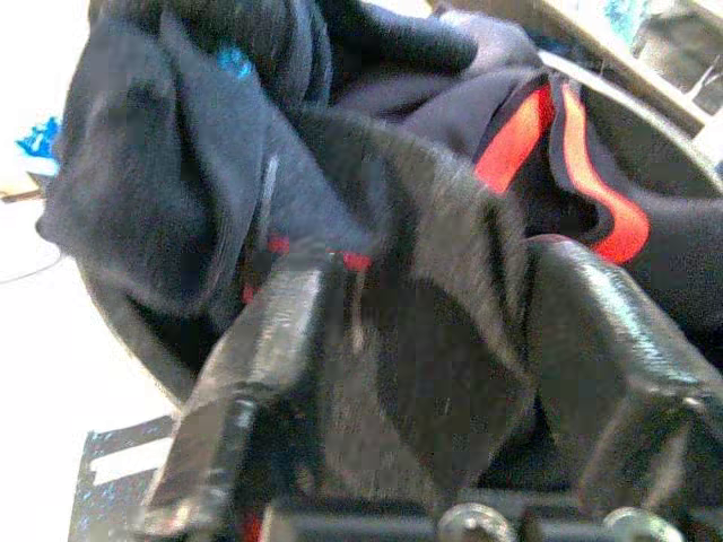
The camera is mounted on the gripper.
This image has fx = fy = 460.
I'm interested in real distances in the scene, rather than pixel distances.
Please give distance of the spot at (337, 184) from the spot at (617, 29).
Around 0.390 meters.

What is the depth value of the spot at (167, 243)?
Around 0.093 meters.

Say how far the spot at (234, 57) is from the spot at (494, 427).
Around 0.107 meters.

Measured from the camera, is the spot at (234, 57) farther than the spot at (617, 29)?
No.

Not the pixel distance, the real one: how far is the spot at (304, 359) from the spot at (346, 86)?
Around 0.130 meters.

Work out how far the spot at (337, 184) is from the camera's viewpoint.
Around 0.126 meters.

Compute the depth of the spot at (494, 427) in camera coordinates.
Around 0.097 meters.

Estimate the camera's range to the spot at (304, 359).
Around 0.060 meters.

